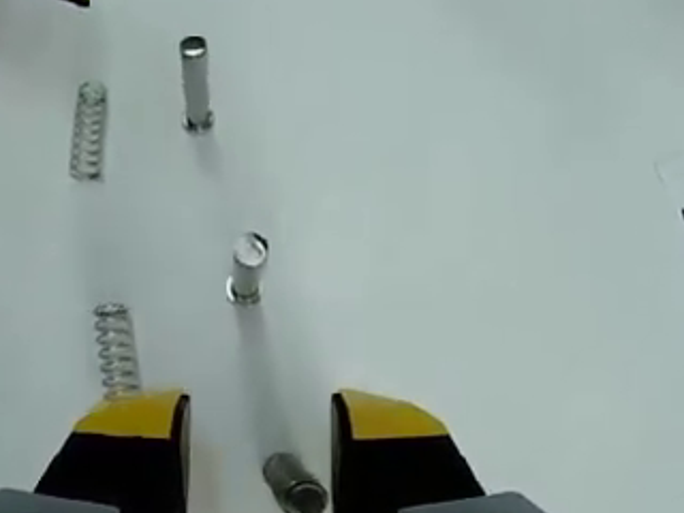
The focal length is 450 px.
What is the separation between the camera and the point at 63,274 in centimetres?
17.6

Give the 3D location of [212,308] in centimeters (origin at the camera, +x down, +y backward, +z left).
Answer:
(2.3, -19.1, 5.5)

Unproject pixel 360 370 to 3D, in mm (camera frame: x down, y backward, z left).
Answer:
(51, -199, -9)

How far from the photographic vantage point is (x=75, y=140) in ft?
0.635

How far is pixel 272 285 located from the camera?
0.660 feet

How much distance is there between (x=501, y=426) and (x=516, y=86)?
0.216 m

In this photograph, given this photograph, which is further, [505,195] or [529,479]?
[505,195]

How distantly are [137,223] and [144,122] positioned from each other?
57 mm

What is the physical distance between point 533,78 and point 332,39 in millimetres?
153

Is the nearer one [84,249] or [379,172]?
[84,249]

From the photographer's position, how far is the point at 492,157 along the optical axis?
0.256 metres

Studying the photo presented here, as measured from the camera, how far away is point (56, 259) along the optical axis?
17.7 centimetres

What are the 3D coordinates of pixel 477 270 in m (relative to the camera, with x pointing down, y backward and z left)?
(0.008, -0.230, -0.071)

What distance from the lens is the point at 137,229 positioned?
0.631ft

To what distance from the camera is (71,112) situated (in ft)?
0.658

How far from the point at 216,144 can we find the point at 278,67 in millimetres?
63

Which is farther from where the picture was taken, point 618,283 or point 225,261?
point 618,283

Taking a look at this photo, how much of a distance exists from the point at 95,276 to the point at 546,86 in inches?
12.41

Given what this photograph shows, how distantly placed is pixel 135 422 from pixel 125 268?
116 mm

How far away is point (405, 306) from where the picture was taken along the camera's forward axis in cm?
21.3

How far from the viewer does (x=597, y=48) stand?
0.339m

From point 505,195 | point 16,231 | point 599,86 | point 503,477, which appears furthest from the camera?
point 599,86

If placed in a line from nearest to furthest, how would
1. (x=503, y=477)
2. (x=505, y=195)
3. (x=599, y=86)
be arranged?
(x=503, y=477)
(x=505, y=195)
(x=599, y=86)
